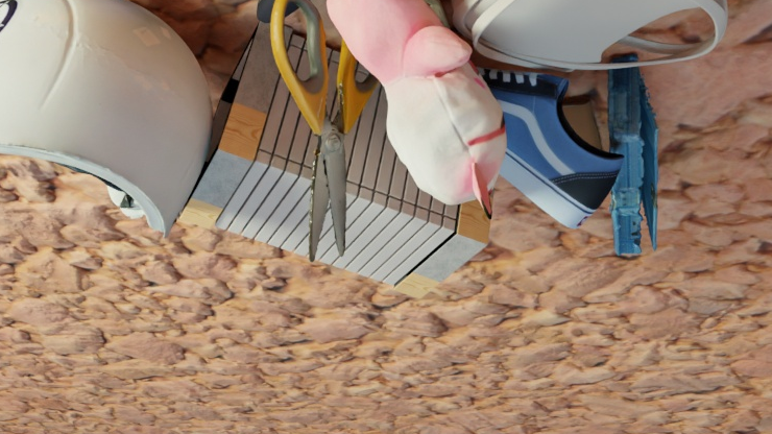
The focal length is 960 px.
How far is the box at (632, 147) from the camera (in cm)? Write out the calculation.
Endpoints: (631, 66), (637, 255)
True size ≈ 18.0 cm
Size in the image = sqrt((637 - 631)^2 + (255 - 66)^2) = 189 px
Depth = focal length * true size / size in the image = 960 * 18.0 / 189 = 91.4 cm
